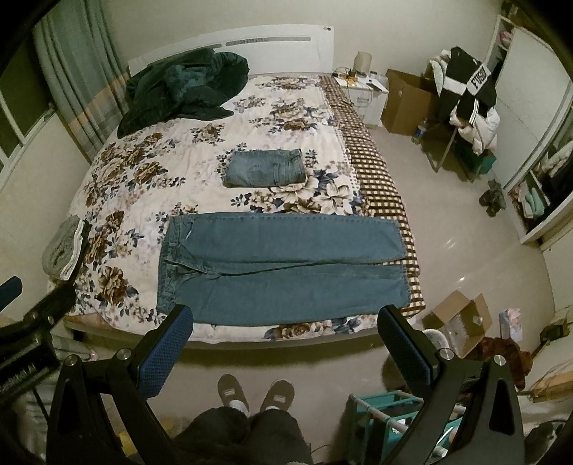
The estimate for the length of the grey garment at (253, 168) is 0.342 m.
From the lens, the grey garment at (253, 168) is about 0.920 m away.
